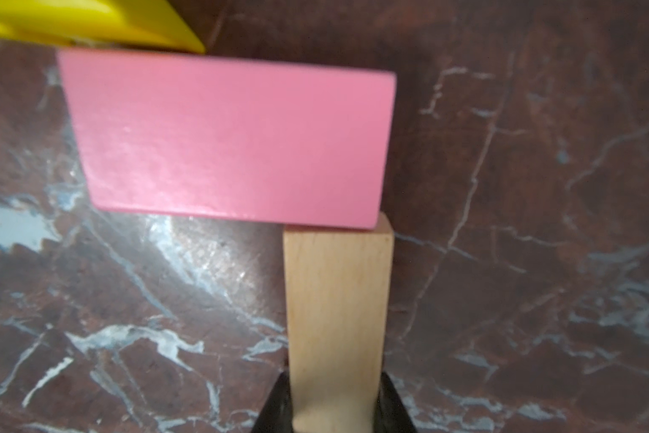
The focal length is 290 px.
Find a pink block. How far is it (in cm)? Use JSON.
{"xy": [232, 139], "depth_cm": 5.5}
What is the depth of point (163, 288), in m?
0.084
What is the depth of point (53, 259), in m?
0.081
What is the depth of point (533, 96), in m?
0.066
